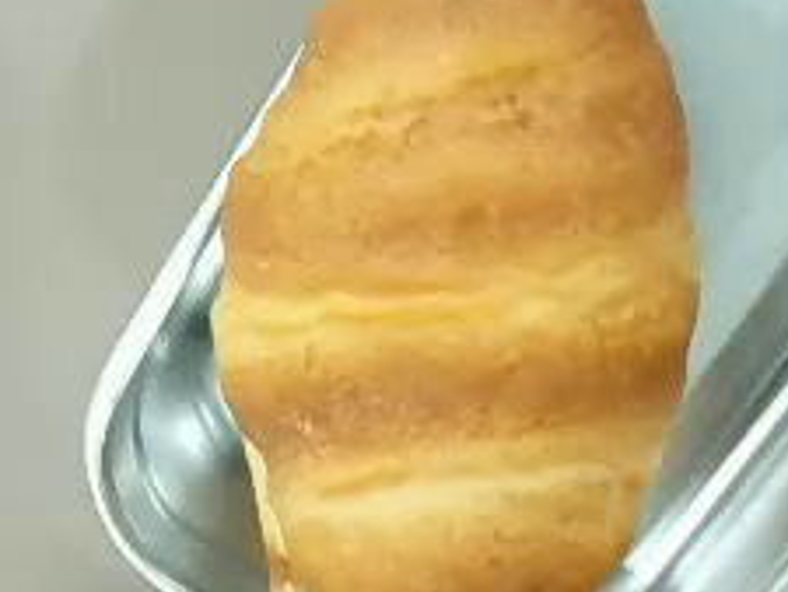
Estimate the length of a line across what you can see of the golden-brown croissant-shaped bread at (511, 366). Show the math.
Actual span ≈ 4.4 cm
Opposite edges: (222, 366), (684, 366)
Span in pixels = 684 - 222 = 462 px
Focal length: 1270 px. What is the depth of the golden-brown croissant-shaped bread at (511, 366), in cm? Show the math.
Distance = focal length * actual span / span in pixels = 1270 * 4.4 / 462 = 12.1 cm
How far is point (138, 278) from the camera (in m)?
0.27
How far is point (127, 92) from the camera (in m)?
0.26
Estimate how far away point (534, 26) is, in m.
0.11
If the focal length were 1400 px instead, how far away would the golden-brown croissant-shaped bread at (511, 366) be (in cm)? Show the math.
Distance = focal length * actual span / span in pixels = 1400 * 4.4 / 462 = 13.3 cm
